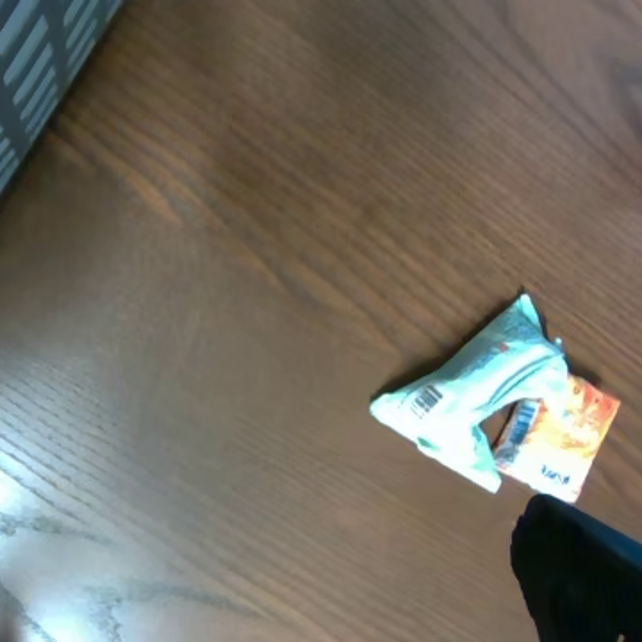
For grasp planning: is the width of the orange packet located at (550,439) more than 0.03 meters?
Yes
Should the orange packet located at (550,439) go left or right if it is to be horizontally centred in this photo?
left
